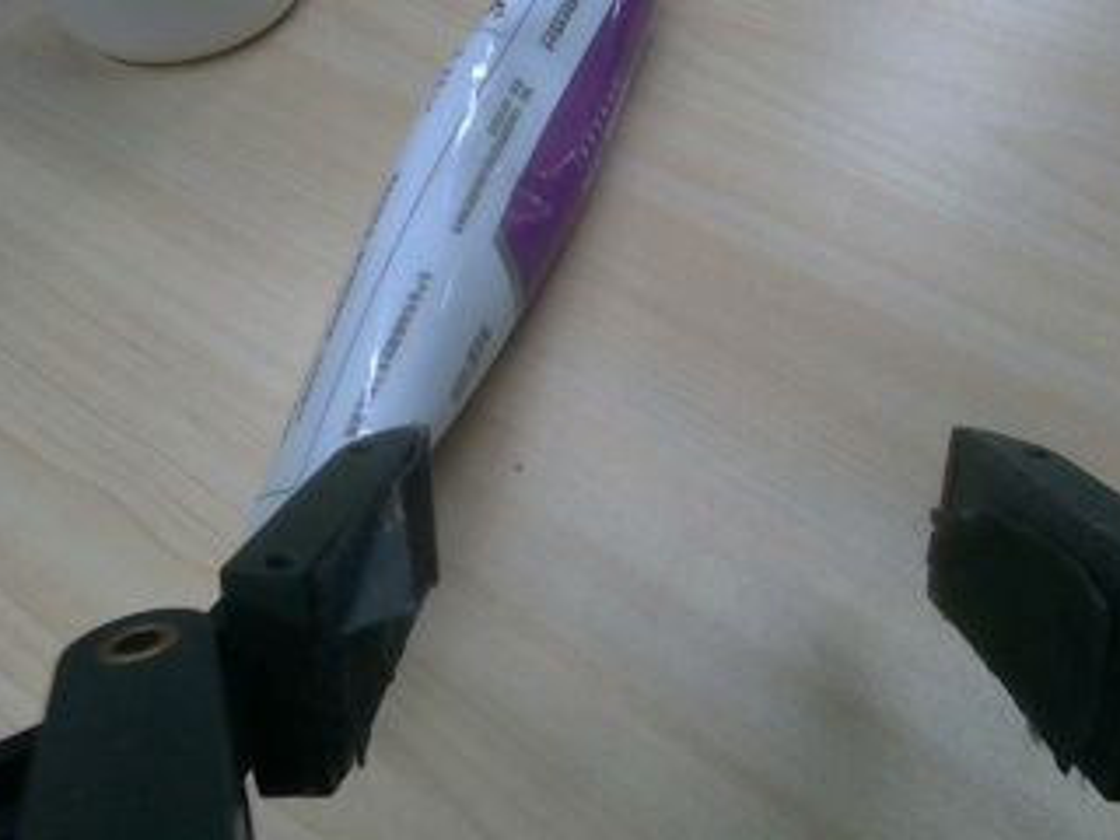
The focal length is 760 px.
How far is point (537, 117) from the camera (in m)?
0.156
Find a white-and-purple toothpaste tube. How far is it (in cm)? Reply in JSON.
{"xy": [495, 173], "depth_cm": 14.5}
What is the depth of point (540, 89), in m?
0.159
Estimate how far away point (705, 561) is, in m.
0.135
